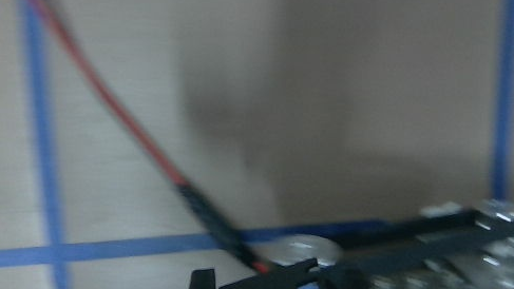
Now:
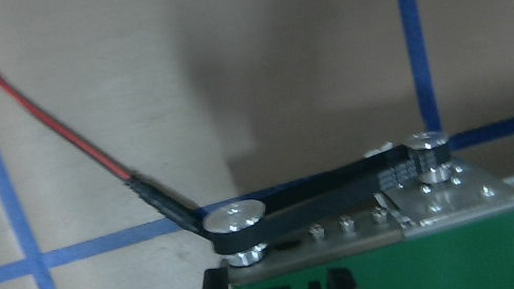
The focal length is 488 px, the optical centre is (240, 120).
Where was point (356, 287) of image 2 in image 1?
on the gripper
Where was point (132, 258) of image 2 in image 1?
[157, 269]
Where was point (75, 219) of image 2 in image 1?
[109, 215]
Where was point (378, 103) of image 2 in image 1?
[445, 161]
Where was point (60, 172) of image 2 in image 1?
[106, 163]
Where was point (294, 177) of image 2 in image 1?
[344, 218]
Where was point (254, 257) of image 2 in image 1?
out of view
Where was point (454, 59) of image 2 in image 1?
out of view
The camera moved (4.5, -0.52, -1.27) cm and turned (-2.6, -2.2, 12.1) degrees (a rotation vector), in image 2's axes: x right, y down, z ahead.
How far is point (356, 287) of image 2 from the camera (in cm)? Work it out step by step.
Same point in image 1: it moves with the camera, so can't triangulate
Depth ≈ 14.2 cm
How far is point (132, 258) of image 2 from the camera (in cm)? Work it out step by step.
Same point in image 1: (157, 269)
Lens distortion: small
Corrected for the turn = (157, 269) rotated by (2.6, 2.2, -12.1) degrees = (207, 256)
Disparity in x = 207 − 132 = 75 px
Pixels from centre = 207 − 240 = -33 px
Depth = (focal length × move right − pixels from centre × move ahead) / disparity = (488 × 4.5 − (-33) × (-1.27)) / 75 = (2196 − 41.91) / 75 = 2154.09 / 75 = 28.7 cm
